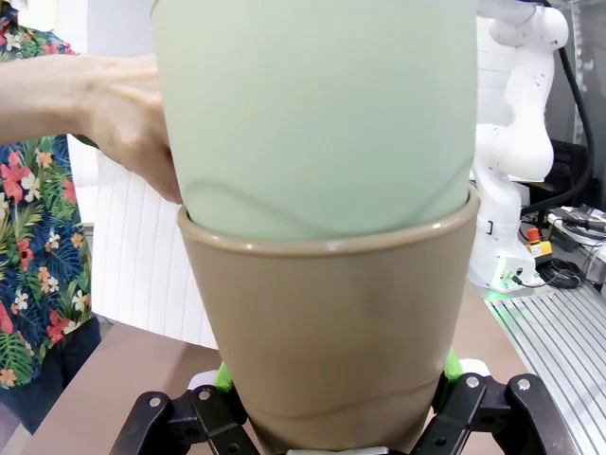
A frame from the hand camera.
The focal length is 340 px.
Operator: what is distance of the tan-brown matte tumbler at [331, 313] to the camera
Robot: 7.0 cm.
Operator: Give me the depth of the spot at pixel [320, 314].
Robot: 7.0 cm.
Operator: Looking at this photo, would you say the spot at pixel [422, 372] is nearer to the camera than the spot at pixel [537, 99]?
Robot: Yes.
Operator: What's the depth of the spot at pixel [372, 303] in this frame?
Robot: 6.9 cm.
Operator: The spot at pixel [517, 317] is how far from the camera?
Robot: 67.7 cm.
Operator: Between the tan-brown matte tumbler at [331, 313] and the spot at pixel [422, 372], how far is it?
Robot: 3.8 cm.
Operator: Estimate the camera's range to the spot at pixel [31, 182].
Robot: 45.5 cm.
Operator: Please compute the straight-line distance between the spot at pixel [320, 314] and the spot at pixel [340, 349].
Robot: 1.1 cm.
